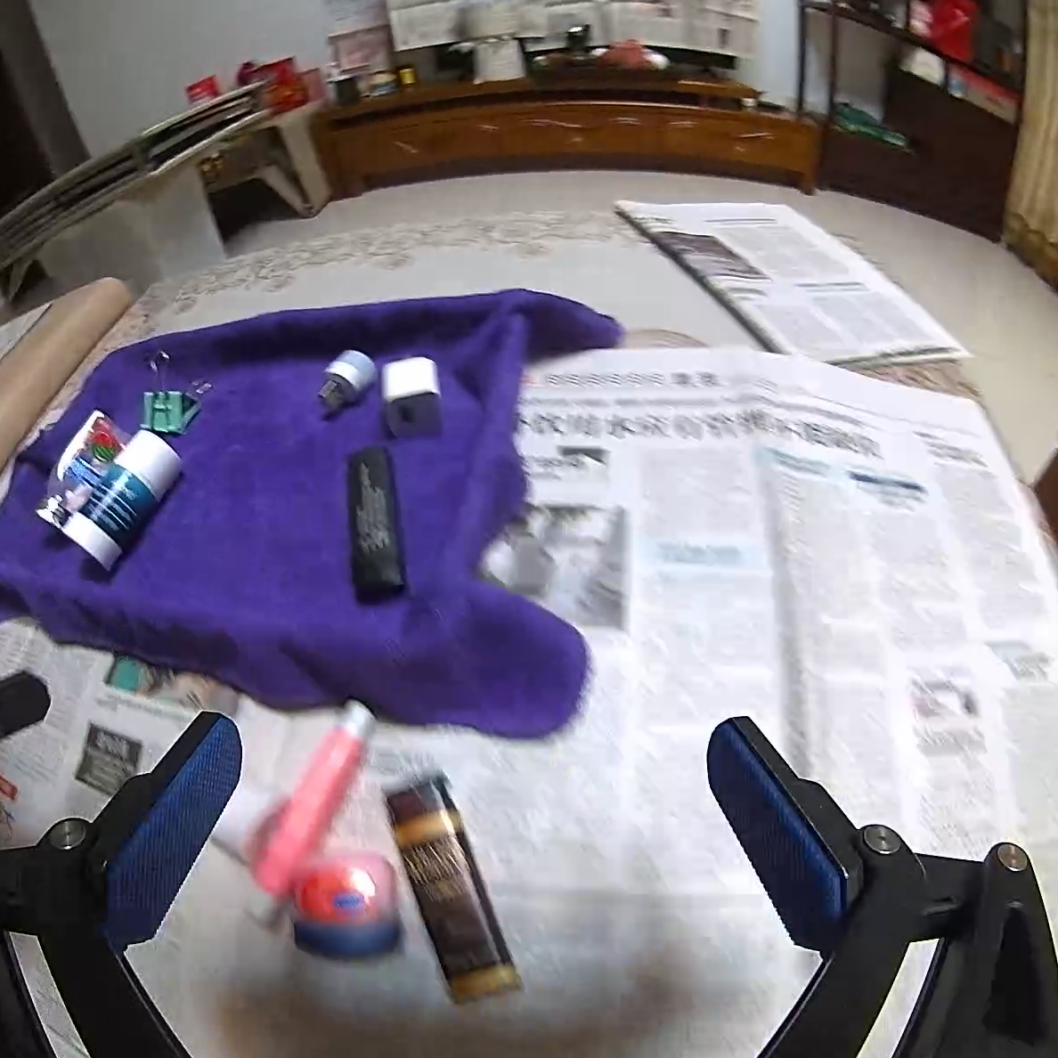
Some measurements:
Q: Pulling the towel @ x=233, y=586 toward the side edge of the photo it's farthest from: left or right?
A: Right.
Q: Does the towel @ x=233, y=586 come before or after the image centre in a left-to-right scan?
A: Before.
